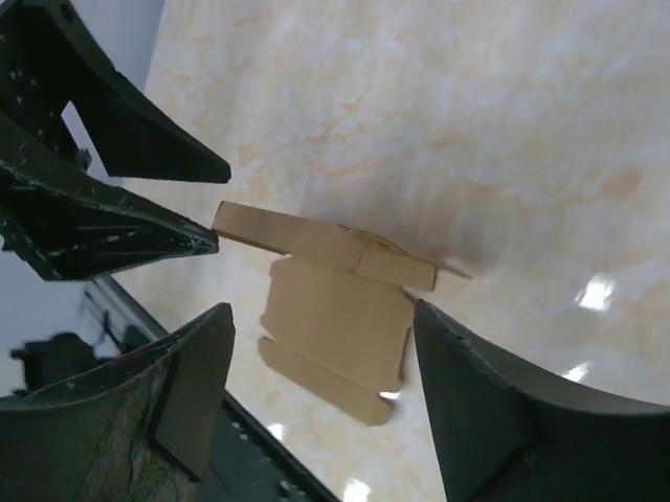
Prompt: Of the spot at (508, 56) and the spot at (619, 180), which lies nearer to the camera?
Response: The spot at (619, 180).

Prompt: What's nearer the camera in this picture, the spot at (80, 218) or the spot at (187, 32)?
Response: The spot at (80, 218).

Prompt: Range to the spot at (404, 299), in cm? A rough figure will do. Write numbers in words.
Response: Thirty centimetres.

